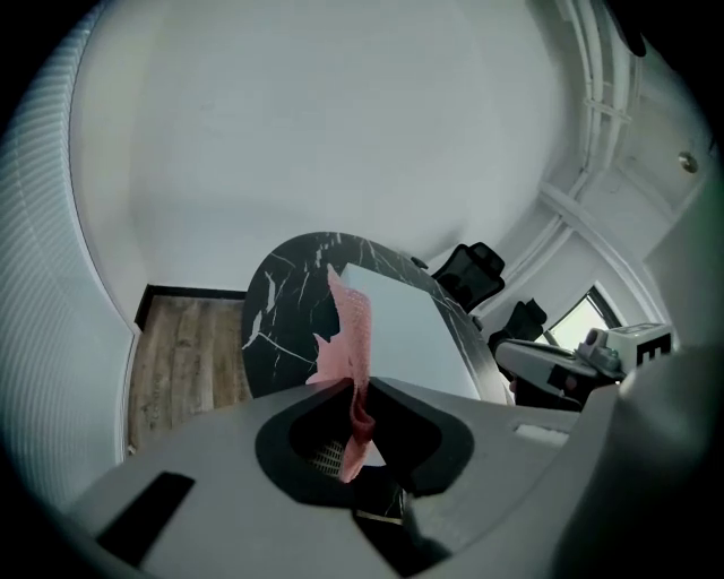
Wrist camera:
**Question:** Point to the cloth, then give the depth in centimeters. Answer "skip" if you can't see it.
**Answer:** (353, 327), 9.7 cm

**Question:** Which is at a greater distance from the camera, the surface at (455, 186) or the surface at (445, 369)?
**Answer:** The surface at (455, 186).

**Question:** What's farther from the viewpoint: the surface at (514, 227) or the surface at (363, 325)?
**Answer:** The surface at (514, 227).

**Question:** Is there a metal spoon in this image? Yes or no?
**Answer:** No.

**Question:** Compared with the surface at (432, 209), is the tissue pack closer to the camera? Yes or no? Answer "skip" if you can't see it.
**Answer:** skip

